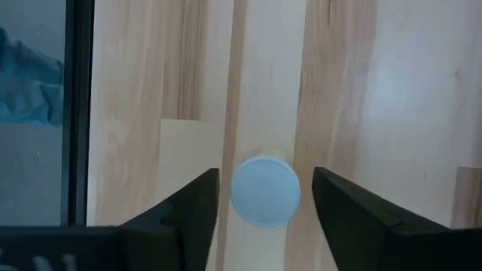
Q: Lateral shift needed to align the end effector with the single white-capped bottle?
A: Left by 0.4 cm
